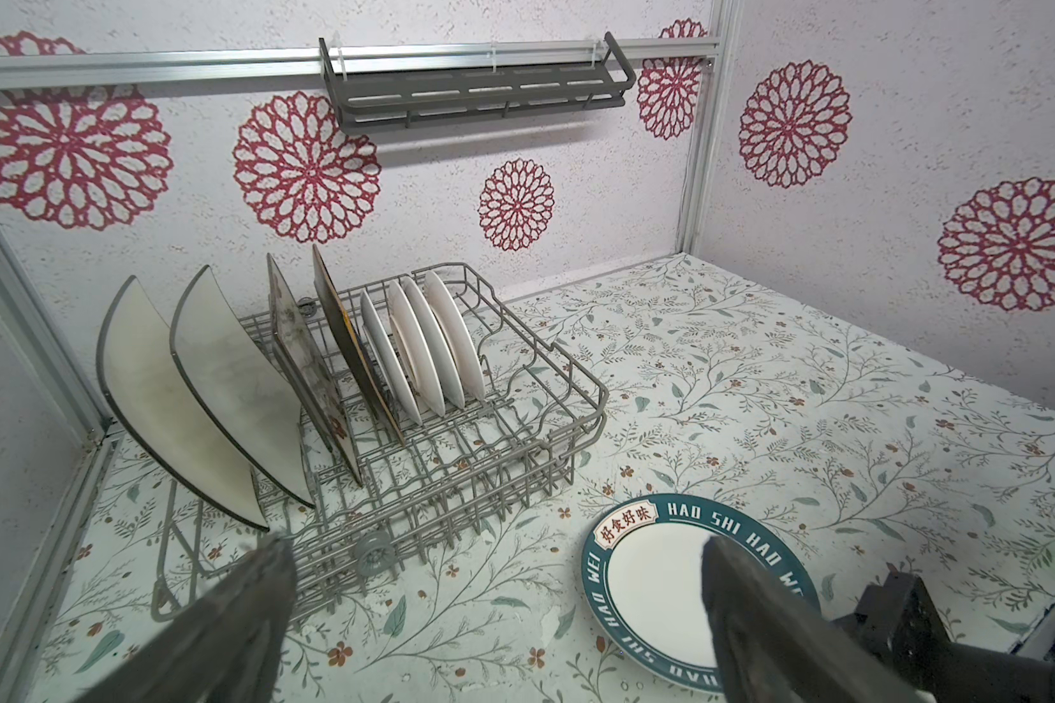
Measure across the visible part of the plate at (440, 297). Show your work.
Real size ≈ 17.0 cm
Edges: (429, 271), (483, 399)
Size in pixels = √((483 - 429)² + (399 - 271)²) = 139 px
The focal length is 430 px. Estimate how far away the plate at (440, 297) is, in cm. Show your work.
Distance = focal length × real size / size in pixels = 430 × 17.0 / 139 = 52.6 cm
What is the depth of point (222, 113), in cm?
58.2
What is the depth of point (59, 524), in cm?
52.2
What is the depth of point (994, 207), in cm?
60.2
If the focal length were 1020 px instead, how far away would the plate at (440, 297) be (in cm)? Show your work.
Distance = focal length × real size / size in pixels = 1020 × 17.0 / 139 = 124.7 cm
